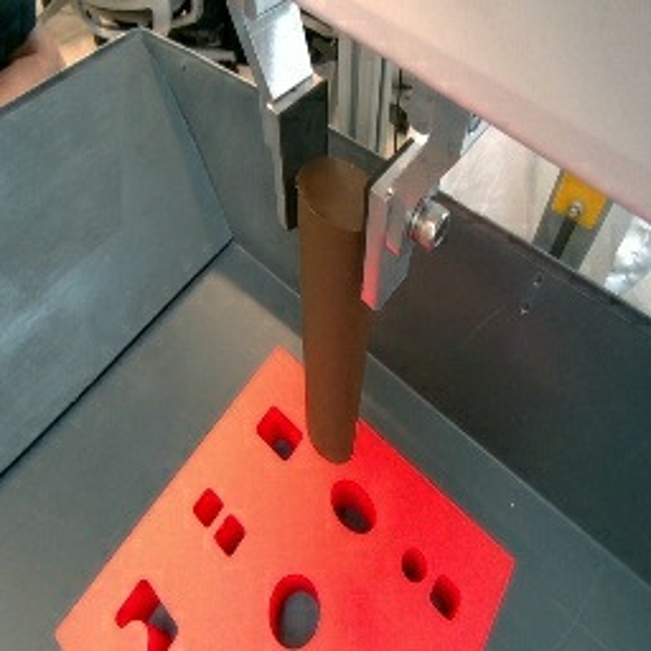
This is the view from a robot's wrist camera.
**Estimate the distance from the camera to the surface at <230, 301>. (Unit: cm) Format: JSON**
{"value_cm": 45.4}

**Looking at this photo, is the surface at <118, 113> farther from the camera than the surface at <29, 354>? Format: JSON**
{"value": true}

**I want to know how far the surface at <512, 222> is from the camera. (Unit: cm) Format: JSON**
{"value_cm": 41.5}

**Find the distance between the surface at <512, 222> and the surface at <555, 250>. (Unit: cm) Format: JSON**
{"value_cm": 10.1}

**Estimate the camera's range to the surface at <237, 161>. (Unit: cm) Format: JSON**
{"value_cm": 43.7}

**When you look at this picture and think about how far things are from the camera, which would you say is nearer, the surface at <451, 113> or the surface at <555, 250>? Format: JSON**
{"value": "surface at <451, 113>"}

